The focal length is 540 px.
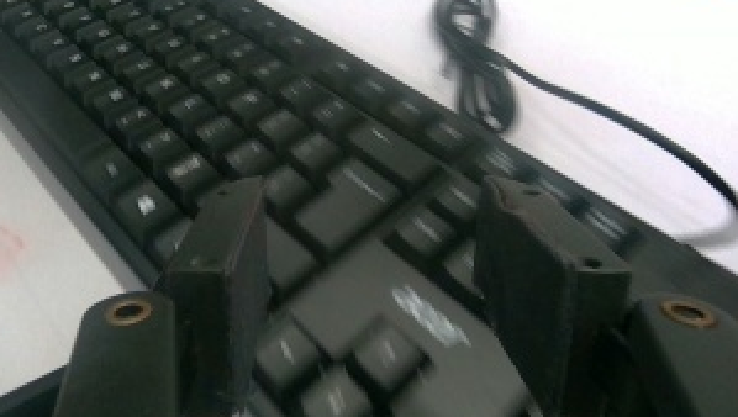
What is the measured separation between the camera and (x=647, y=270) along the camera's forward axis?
6.54 inches

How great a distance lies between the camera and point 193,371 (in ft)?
0.243

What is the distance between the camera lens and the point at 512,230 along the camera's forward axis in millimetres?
90

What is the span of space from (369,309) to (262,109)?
0.092 meters

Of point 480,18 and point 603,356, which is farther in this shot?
point 480,18

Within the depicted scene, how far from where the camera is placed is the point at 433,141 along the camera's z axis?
0.195 m

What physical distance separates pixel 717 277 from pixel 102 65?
0.801 ft

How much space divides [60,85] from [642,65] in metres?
0.273

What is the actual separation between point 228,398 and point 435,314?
0.088m

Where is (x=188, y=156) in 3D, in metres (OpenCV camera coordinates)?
(-0.065, -0.019, 0.188)

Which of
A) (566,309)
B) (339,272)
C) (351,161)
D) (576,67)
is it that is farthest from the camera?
(576,67)

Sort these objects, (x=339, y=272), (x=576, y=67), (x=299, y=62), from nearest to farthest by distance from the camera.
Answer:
(x=339, y=272) < (x=299, y=62) < (x=576, y=67)

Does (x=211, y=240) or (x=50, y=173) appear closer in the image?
(x=211, y=240)

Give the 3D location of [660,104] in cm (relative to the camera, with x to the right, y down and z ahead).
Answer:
(13.1, -4.7, 25.1)

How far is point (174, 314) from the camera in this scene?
6.8 centimetres

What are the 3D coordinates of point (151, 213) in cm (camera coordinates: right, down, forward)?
(-7.1, 0.2, 17.1)

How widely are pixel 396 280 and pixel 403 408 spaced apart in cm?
3.8

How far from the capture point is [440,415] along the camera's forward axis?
0.452ft

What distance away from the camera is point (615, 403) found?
7.5cm

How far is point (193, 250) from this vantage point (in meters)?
0.076

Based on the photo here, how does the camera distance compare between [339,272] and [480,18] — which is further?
[480,18]

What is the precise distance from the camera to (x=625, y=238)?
0.171 metres

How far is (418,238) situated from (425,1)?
0.623ft
